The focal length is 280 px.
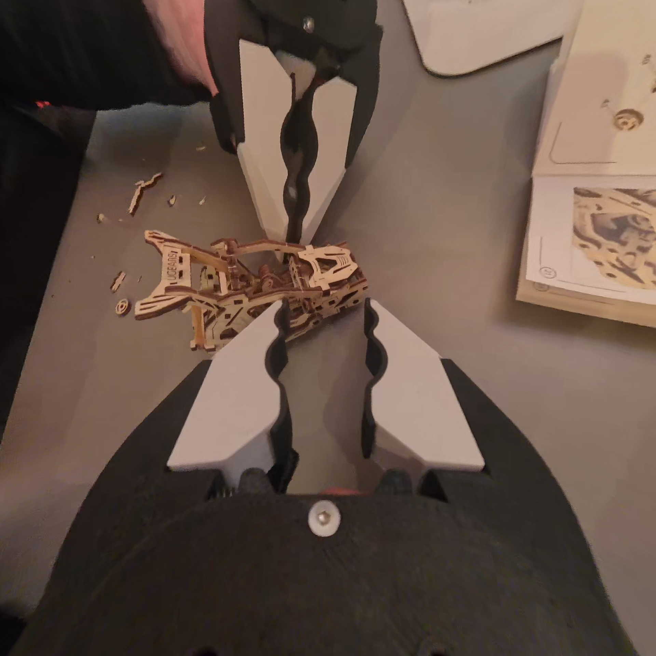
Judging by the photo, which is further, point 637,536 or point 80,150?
point 80,150

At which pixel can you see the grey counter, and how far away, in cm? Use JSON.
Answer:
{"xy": [461, 355], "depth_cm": 14.4}

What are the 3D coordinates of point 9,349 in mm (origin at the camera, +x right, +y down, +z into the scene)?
(-313, 21, 270)

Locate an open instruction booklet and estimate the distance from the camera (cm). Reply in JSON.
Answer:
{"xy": [585, 248], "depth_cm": 12.3}

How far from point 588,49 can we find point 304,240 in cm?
16.5

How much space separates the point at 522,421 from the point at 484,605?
11.0cm

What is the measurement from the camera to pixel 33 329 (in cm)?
26.3

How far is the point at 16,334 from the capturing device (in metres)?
0.269

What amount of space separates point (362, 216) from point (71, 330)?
10.63 inches

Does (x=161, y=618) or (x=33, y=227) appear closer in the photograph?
(x=161, y=618)

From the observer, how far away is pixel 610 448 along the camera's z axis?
0.115 meters

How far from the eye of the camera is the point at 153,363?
0.205 metres

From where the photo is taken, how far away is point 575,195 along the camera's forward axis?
0.138 meters

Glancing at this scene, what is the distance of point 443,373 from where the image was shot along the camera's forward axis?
87 millimetres

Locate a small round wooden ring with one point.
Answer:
(122, 307)

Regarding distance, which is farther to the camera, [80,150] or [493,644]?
[80,150]

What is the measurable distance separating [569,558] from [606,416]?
10.5cm

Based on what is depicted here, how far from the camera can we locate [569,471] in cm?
11.7

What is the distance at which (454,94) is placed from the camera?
0.647 feet

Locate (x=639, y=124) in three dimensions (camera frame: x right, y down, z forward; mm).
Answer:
(153, -100, 135)
